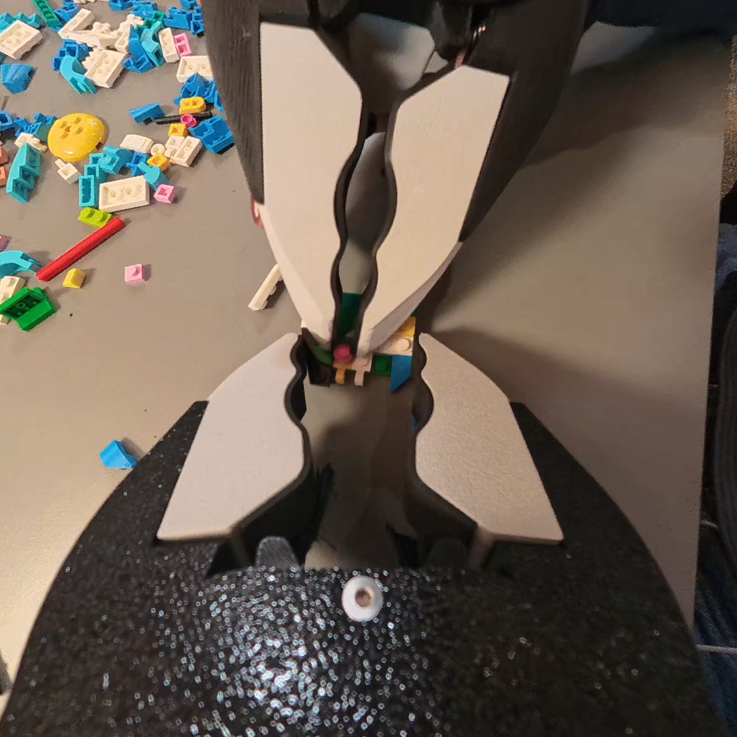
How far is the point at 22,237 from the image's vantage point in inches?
6.64

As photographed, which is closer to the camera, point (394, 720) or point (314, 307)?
point (394, 720)

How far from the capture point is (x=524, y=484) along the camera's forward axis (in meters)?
0.072

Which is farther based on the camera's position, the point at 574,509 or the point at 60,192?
the point at 60,192

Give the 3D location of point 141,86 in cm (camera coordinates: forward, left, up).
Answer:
(19.3, 13.5, 16.8)

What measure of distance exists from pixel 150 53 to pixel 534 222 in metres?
0.237

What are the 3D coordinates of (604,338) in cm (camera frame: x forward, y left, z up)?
(14.5, -9.9, 1.3)

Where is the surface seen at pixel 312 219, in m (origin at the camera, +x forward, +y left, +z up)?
(0.101, 0.017, 0.045)

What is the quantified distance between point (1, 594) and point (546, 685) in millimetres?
187

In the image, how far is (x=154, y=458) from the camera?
7.4cm

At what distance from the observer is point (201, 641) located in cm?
4.5

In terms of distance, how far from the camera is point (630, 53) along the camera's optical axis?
0.185 metres

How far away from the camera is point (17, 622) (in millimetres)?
124

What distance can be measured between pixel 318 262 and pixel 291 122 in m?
0.037

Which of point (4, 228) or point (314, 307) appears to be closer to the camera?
point (314, 307)

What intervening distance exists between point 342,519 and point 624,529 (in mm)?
91

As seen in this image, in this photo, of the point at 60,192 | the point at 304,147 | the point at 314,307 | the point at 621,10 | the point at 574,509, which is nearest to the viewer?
the point at 574,509

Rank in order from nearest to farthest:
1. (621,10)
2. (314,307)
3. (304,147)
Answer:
(304,147)
(314,307)
(621,10)

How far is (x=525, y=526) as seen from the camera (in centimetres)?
6.5

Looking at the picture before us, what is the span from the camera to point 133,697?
0.040 m

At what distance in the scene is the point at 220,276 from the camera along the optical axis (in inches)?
6.27

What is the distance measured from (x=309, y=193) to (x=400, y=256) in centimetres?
3.3

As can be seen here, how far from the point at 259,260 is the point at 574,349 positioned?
0.481 ft
